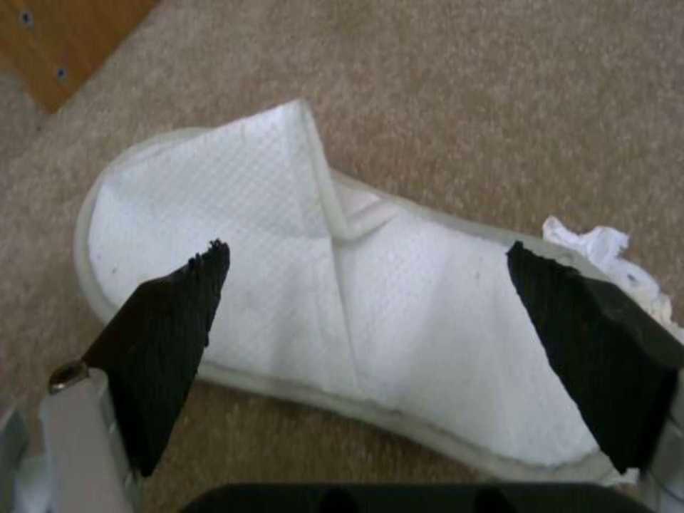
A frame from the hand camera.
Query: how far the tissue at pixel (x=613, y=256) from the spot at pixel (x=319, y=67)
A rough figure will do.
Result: 212 mm
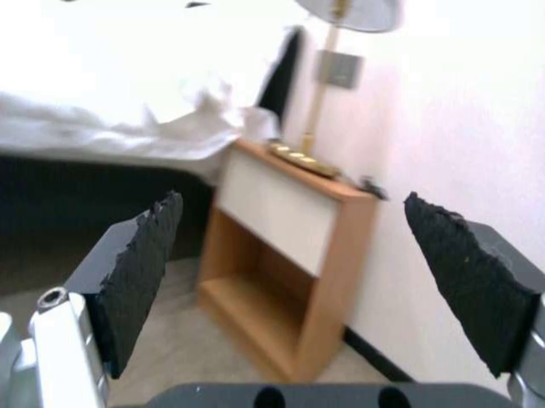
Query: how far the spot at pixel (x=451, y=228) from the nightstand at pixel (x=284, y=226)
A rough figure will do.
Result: 602 mm
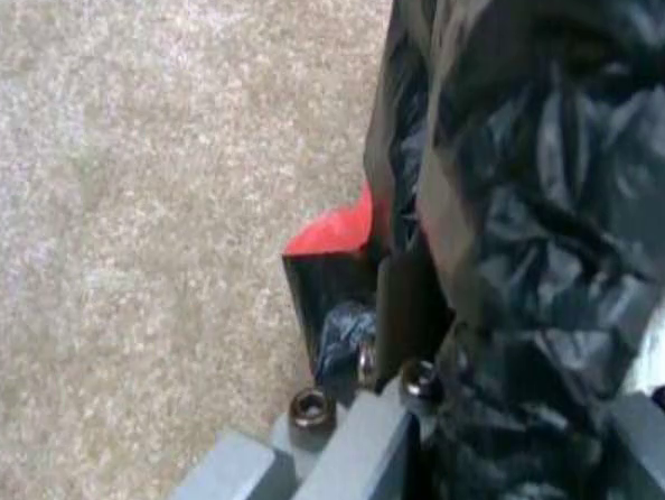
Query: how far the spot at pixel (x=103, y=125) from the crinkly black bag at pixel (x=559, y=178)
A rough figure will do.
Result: 340 mm
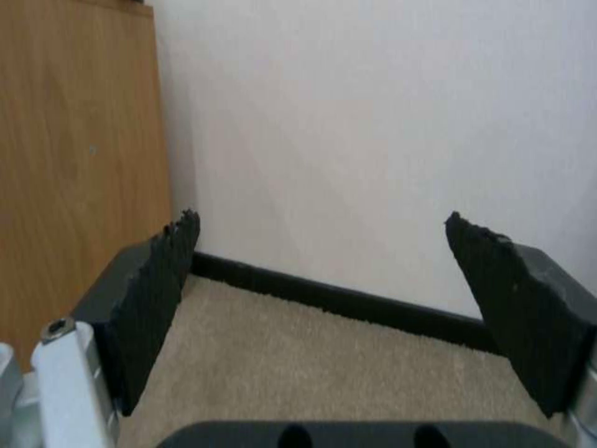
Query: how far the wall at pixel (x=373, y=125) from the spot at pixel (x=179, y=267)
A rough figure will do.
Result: 490 mm
